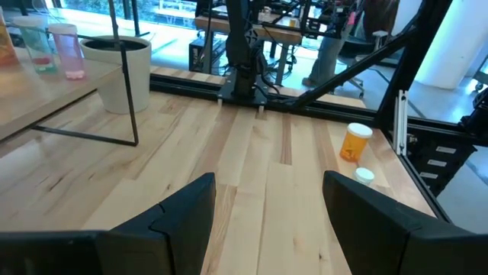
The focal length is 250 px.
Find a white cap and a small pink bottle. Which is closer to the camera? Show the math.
White cap: at (360, 130), depth ≈ 46.8 cm
Small pink bottle: at (63, 30), depth ≈ 28.0 cm
Comparison: 28.0 < 46.8
Closer to the camera: small pink bottle
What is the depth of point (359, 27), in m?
3.303
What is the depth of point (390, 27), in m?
3.136
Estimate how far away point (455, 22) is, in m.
3.285
